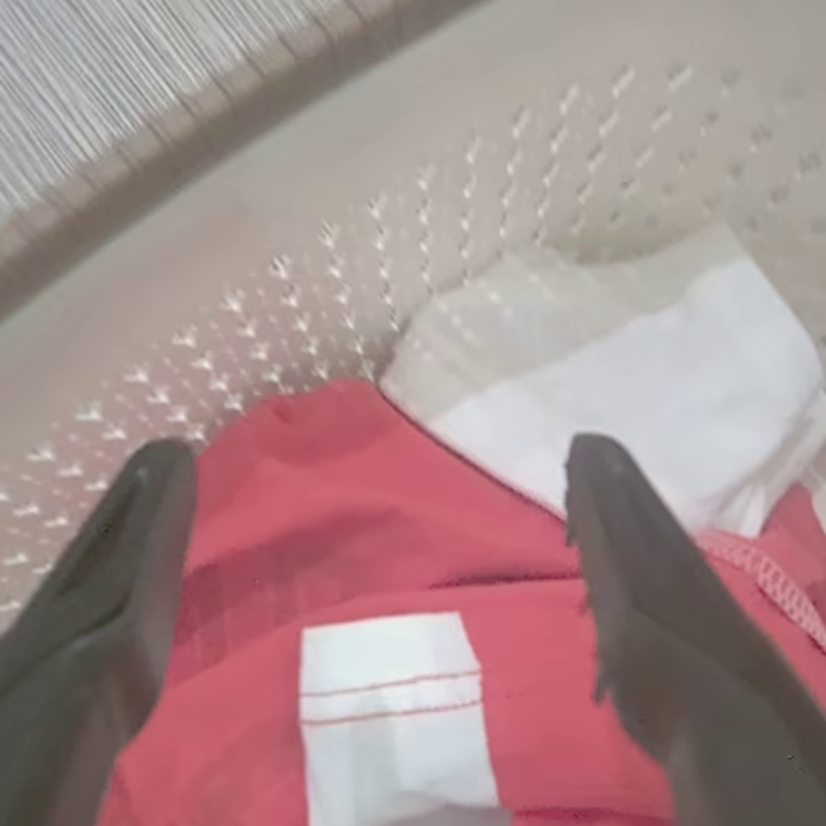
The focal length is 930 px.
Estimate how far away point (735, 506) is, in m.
0.232
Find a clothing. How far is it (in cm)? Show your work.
Pixel: (648, 348)
Endpoints: (495, 266), (783, 491)
Size in pixels = √((783 - 495)² + (491 - 266)²) = 365 px
Real size ≈ 9.8 cm
Depth = focal length × real size / size in pixels = 930 × 9.8 / 365 = 25.0 cm
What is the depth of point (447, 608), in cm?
18.3
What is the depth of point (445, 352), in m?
0.258
